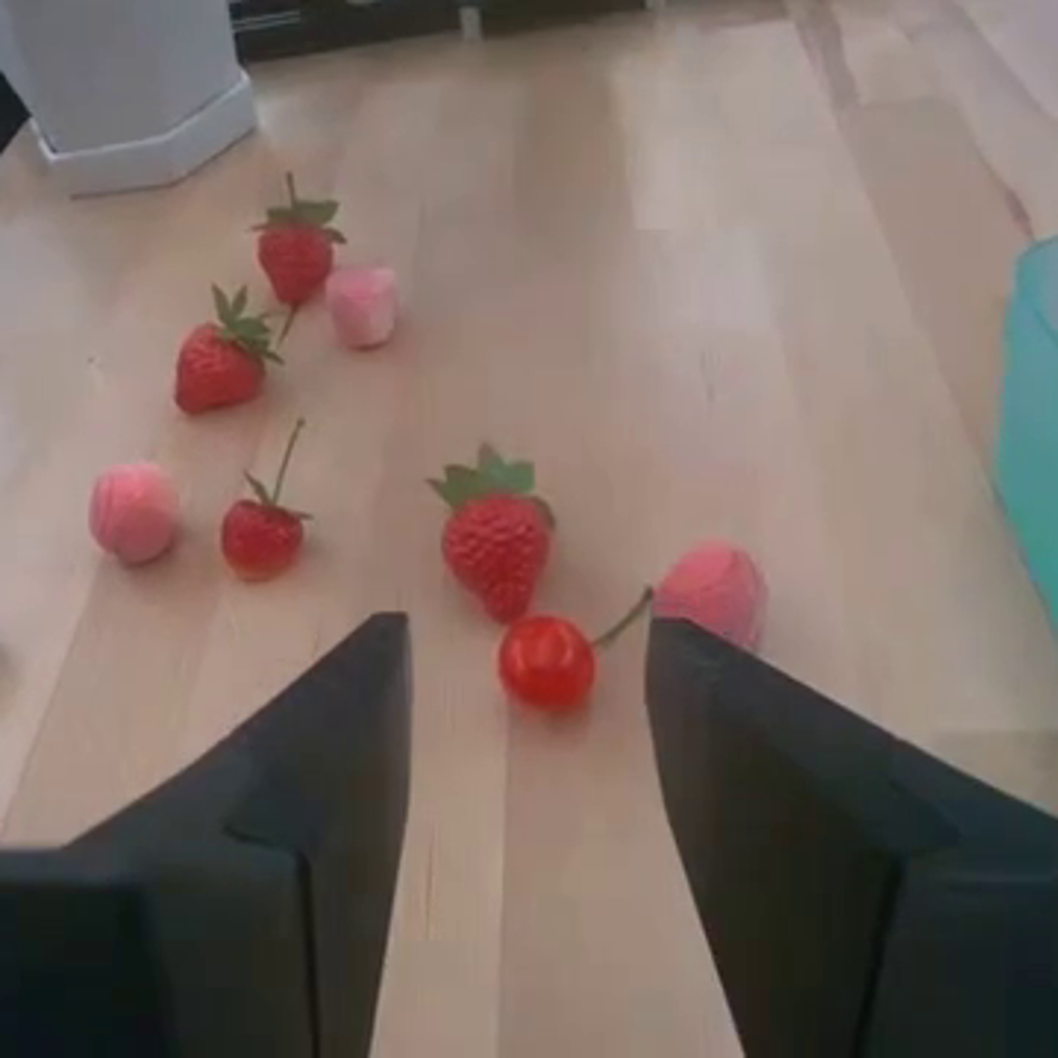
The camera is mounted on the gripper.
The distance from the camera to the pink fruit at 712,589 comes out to 24.6 centimetres.
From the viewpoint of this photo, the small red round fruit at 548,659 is 24.6 centimetres away.
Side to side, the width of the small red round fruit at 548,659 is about 2.4 centimetres.
